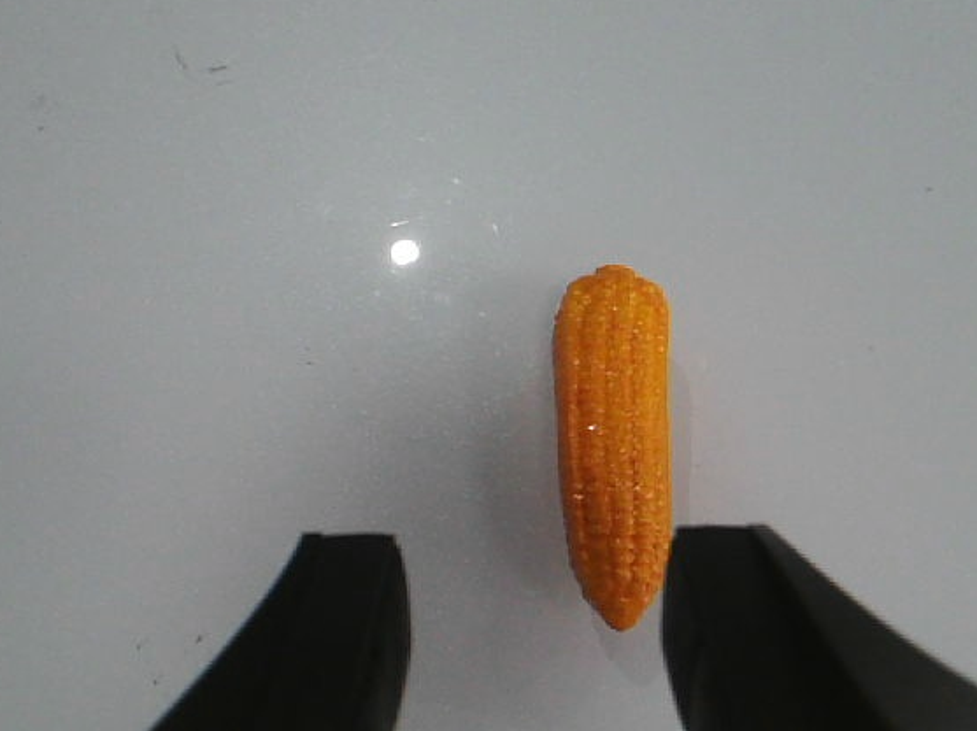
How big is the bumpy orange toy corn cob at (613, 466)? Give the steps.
Actual span ≈ 13.7 cm
Edge pixels: (611, 265), (615, 630)
Span in the image = √((615 - 611)² + (630 - 265)²) = 365 px
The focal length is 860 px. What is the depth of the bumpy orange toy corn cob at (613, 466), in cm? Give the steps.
Depth = focal length · actual span / span in the image = 860 · 13.7 / 365 = 32.3 cm
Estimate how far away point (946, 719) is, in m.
0.071
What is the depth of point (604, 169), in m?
0.407
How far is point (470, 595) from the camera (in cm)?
33.6
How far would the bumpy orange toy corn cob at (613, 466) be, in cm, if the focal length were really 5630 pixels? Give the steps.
Depth = focal length · actual span / span in the image = 5630 · 13.7 / 365 = 211.3 cm
